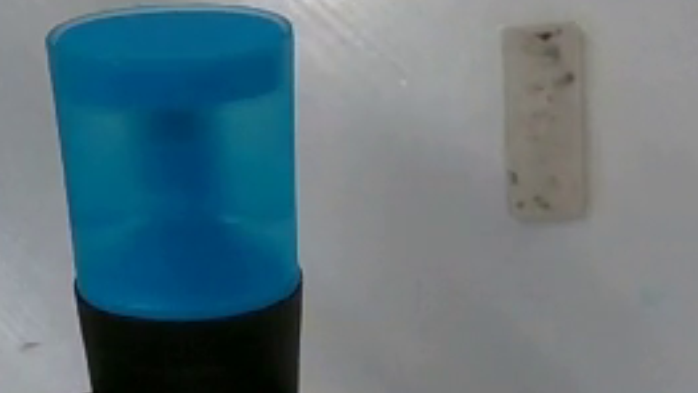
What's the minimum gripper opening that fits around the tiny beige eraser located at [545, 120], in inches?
About 0.9 inches.
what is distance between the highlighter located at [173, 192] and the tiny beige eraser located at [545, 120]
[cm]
About 20.6 centimeters.
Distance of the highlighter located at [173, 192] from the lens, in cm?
About 11.3 centimeters.
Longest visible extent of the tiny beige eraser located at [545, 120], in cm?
About 5.5 centimeters.
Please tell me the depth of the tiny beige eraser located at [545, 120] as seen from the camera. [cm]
About 29.2 centimeters.
